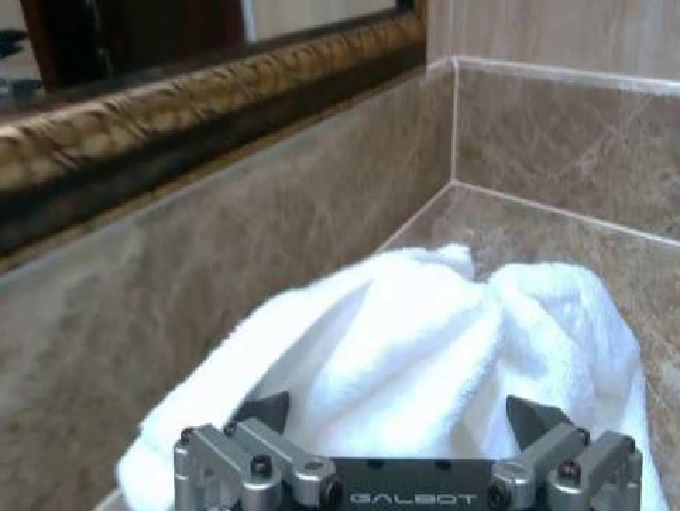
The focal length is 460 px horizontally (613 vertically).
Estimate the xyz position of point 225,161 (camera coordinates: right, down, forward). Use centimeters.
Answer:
(-7.3, -4.5, 29.9)

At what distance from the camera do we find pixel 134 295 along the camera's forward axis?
0.267 m

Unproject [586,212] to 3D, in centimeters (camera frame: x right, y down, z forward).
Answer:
(27.6, -3.6, 49.9)

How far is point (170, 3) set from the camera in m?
0.979

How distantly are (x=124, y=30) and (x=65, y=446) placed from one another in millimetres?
1036

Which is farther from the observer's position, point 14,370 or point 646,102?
point 646,102

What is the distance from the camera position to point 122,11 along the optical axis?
1.091 m

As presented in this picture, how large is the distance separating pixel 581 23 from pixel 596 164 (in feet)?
0.367

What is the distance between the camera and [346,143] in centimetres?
39.9

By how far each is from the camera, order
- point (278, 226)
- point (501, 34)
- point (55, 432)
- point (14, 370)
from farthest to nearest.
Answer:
point (501, 34), point (278, 226), point (55, 432), point (14, 370)

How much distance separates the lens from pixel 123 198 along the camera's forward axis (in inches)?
9.83

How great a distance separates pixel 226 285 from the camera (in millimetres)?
319

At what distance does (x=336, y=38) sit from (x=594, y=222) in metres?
0.331

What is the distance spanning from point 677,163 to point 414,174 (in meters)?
0.264

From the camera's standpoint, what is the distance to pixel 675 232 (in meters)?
0.450

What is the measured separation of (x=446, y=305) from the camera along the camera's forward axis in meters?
0.201

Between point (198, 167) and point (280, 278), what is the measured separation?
0.101m

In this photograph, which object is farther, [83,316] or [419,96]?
[419,96]

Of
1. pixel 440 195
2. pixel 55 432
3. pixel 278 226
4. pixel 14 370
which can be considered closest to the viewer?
pixel 14 370

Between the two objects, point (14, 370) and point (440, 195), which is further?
point (440, 195)

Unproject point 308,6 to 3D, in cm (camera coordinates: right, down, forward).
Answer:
(-4.5, -26.5, 65.9)

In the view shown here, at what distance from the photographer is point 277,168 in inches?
13.29

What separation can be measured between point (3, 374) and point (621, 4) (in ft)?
1.755
